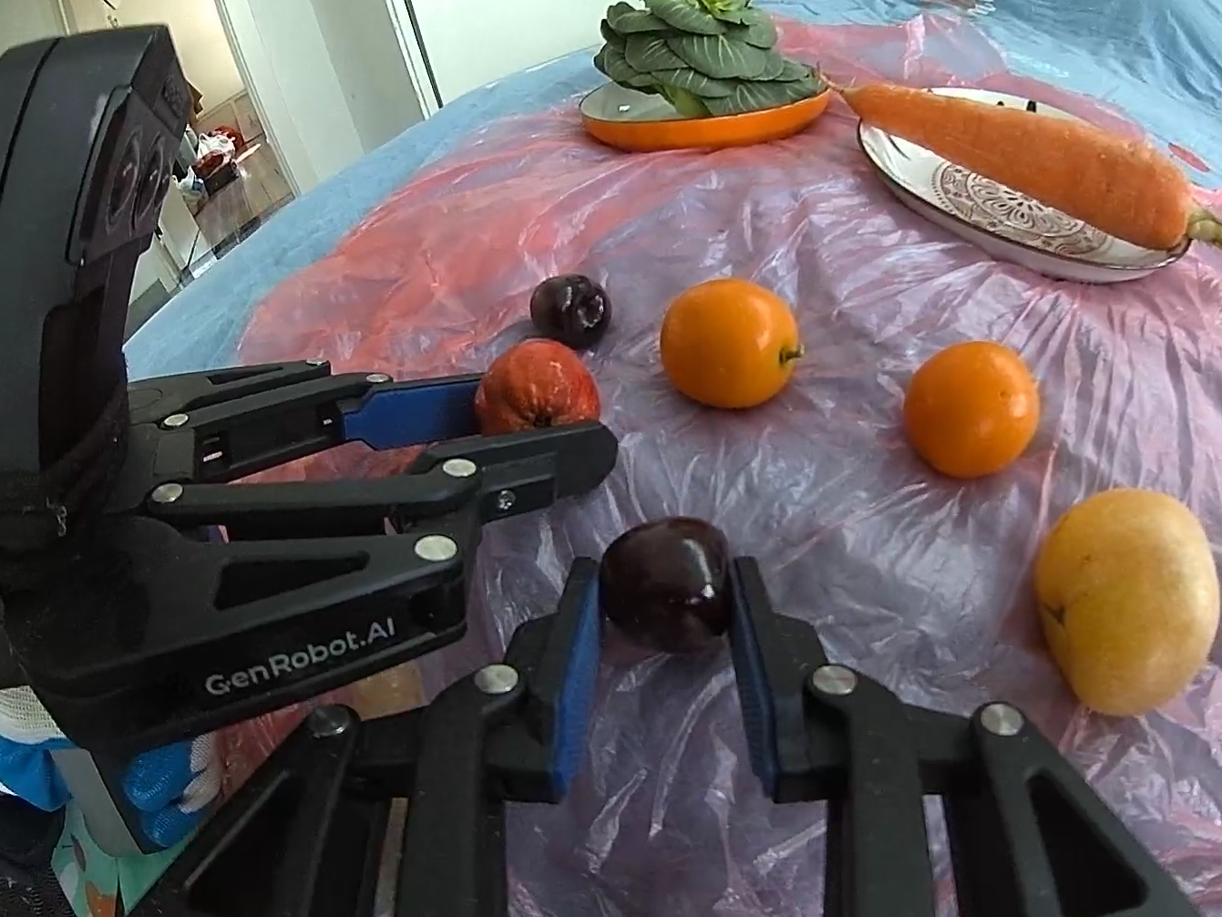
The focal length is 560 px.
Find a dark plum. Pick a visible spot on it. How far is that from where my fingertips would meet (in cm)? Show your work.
Where the fingertips would meet: pixel (666, 581), depth ≈ 12.9 cm
Dark plum: pixel (666, 591), depth ≈ 10.6 cm
Forward = object depth - fingertip depth = 10.6 - 12.9 = -2.3 cm
Right of the fingertips ≈ 0.0 cm
Down from the fingertips ≈ -0.4 cm
Total distance = sqrt(forward^2 + right^2 + down^2) = sqrt((-2.3)^2 + 0.0^2 + (-0.4)^2) = 2.3 cm
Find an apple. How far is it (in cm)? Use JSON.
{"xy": [539, 386], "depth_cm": 14.1}
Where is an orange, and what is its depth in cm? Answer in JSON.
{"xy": [970, 414], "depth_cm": 12.8}
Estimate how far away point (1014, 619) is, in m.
0.111
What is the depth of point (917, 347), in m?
0.166
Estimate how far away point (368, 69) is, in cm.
85.2
